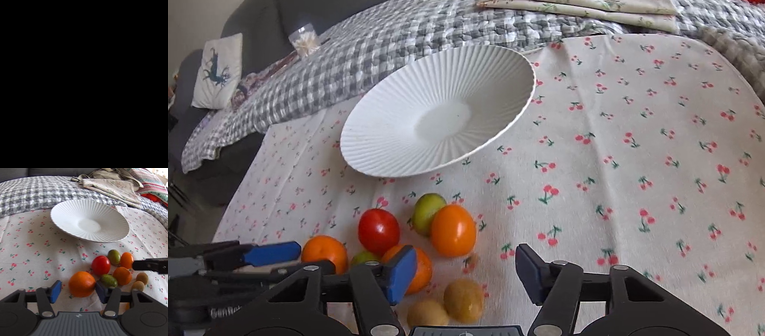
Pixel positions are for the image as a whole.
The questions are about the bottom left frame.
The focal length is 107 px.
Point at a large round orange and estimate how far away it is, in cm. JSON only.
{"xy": [81, 284], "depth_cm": 14.0}
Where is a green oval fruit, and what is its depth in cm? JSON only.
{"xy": [114, 256], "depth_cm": 21.3}
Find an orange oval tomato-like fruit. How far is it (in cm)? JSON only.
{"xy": [126, 260], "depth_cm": 20.6}
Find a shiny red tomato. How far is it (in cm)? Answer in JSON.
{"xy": [101, 265], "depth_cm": 18.7}
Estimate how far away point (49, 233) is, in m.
0.258
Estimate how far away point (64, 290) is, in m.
0.173
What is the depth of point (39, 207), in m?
0.315
